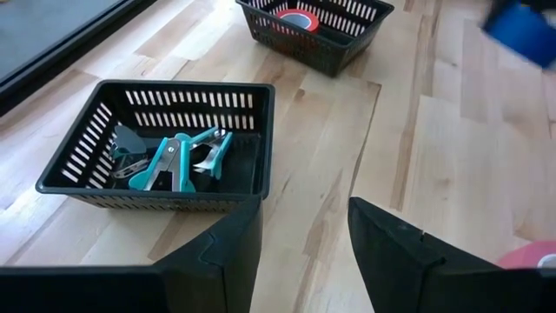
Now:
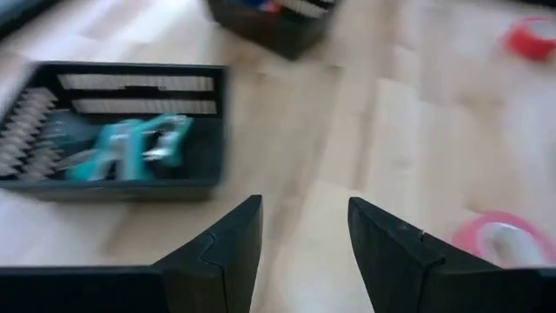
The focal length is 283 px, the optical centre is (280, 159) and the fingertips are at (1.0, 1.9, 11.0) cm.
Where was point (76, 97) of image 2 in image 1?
[133, 112]
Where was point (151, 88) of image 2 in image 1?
[199, 104]
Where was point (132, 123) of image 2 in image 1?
[181, 136]
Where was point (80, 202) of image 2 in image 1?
[130, 208]
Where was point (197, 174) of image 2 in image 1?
[237, 187]
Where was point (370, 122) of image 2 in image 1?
[410, 139]
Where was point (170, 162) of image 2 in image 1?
[213, 174]
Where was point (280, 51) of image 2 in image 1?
[320, 69]
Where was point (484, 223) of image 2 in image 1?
[532, 251]
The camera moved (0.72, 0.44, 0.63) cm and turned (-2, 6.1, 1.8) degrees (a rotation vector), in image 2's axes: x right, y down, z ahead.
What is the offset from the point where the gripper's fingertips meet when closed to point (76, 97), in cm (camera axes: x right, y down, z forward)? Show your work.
Same point in image 1: (133, 112)
Lens distortion: small, but there's too little parallax to triangulate reliably
Depth: about 24.4 cm
Right of the camera: about -17.8 cm
Down from the camera: about -5.4 cm
From the fingertips = (right, down, depth) - fingertips = (-17.8, -5.4, 24.4) - (1.0, 1.9, 11.0) = (-18.8, -7.3, 13.4) cm
Between the fingers? no
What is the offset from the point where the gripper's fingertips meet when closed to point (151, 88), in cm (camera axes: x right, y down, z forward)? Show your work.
Same point in image 1: (199, 104)
Lens distortion: small, but there's too little parallax to triangulate reliably
Depth: about 24.4 cm
Right of the camera = (x - centre x) * depth / focal length = (151 - 280) * 24.4 / 283 = -11.1 cm
Down from the camera = (y - centre y) * depth / focal length = (88 - 159) * 24.4 / 283 = -6.1 cm
From the fingertips = (right, down, depth) - fingertips = (-11.1, -6.1, 24.4) - (1.0, 1.9, 11.0) = (-12.1, -8.0, 13.4) cm
Between the fingers? no
